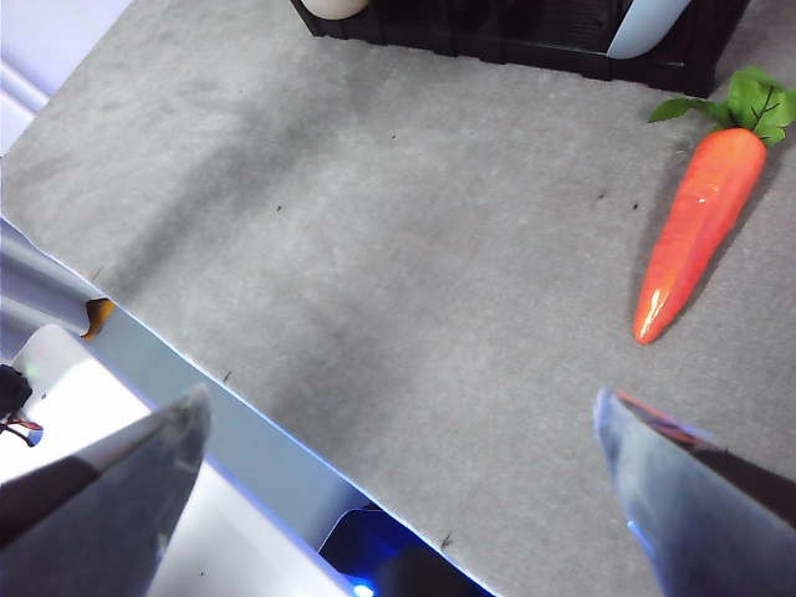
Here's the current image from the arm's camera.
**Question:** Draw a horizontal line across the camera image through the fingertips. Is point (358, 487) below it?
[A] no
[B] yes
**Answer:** [B]

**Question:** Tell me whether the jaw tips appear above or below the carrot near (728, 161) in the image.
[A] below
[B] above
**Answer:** [A]

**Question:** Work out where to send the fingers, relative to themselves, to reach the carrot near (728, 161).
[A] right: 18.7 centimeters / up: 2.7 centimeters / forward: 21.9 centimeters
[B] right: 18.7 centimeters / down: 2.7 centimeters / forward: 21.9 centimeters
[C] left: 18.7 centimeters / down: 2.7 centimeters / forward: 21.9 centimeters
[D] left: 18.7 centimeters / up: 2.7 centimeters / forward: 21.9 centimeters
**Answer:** [A]

